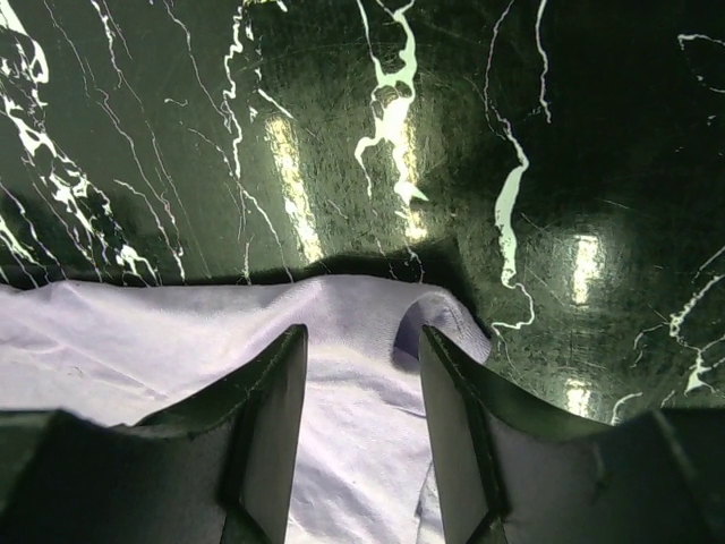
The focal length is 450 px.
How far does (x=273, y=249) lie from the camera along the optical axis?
0.707 feet

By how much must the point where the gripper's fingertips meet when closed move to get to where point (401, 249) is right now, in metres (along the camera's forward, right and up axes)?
(0.035, 0.016, 0.031)

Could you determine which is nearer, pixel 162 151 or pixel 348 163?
pixel 348 163

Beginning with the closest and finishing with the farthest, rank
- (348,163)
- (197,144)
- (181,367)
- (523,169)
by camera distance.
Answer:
(523,169), (348,163), (197,144), (181,367)

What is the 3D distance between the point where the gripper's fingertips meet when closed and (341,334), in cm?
5.6

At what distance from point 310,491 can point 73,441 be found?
31.1cm

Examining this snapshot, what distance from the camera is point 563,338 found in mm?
175

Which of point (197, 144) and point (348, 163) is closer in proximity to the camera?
point (348, 163)

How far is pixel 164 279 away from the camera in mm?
268

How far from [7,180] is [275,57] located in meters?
0.234

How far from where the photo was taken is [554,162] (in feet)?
0.464

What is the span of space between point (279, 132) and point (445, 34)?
0.076 meters

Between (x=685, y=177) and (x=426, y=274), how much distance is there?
0.308 ft

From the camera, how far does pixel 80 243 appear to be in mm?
287

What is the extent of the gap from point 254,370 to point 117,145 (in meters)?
0.180

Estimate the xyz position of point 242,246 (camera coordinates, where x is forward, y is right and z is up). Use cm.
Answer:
(22.4, -6.3, 1.5)

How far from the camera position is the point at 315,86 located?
16.2 centimetres

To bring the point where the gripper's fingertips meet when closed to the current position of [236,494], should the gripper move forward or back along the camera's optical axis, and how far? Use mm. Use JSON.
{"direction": "back", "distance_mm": 79}

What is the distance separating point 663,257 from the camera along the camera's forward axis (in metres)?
0.143

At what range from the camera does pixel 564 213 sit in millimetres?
149

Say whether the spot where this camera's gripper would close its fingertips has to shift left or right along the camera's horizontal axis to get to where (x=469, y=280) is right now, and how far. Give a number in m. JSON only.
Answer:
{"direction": "right", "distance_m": 0.043}

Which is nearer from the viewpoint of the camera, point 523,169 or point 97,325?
point 523,169

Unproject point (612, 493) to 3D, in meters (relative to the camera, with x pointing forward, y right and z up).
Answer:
(0.040, 0.022, -0.020)

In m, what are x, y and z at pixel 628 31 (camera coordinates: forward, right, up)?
(0.116, 0.069, 0.065)

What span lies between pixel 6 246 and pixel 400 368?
325mm

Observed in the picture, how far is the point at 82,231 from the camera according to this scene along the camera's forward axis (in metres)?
0.279

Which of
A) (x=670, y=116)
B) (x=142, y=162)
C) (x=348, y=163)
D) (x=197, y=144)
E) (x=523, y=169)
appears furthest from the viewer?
(x=142, y=162)
